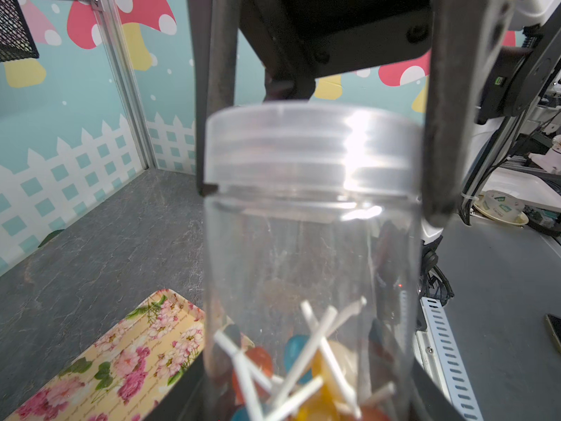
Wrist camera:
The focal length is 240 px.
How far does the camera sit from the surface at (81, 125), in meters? 0.626
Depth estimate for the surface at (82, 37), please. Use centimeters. 59.0
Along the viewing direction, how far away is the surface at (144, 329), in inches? 16.0
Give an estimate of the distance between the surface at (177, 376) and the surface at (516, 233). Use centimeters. 88.7
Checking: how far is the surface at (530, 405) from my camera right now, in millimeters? 326
